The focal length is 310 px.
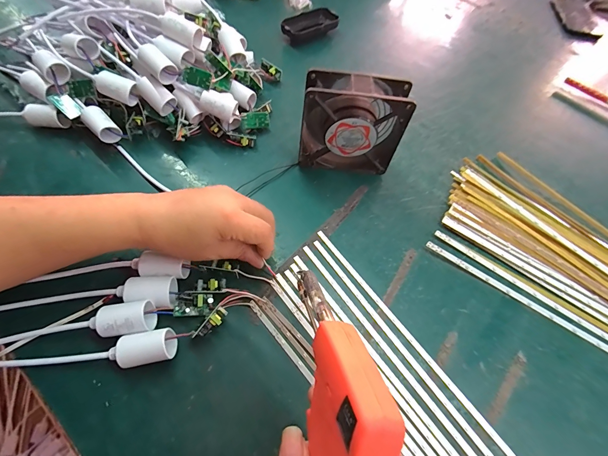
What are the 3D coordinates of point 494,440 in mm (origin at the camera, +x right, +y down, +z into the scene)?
(171, 192, 283)

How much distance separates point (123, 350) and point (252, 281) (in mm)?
129

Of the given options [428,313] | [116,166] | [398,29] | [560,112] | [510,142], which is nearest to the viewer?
[428,313]

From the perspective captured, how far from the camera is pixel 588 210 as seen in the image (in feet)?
1.410

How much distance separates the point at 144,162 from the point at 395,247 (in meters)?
0.334

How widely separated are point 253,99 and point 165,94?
118mm

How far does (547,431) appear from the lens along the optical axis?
290mm

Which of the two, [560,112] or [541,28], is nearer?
[560,112]

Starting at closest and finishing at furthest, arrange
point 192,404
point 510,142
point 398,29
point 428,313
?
point 192,404 → point 428,313 → point 510,142 → point 398,29

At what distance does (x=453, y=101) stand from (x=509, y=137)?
0.106 meters

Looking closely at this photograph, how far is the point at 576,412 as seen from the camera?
30.1 centimetres

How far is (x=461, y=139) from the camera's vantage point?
48.0 centimetres

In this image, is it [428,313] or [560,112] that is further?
[560,112]

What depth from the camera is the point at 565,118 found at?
1.727 feet

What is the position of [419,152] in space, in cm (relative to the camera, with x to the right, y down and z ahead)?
(17.0, -11.1, 46.1)

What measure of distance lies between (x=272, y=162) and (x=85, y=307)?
0.264 m

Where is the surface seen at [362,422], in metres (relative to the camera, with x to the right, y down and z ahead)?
(0.028, 0.094, 0.153)

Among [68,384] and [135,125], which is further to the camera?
[135,125]

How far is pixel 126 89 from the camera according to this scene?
1.272 ft

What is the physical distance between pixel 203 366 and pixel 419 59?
0.610 metres

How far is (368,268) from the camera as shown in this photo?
0.357m

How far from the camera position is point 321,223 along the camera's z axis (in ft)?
1.247

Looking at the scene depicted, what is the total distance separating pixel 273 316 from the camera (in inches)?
12.44
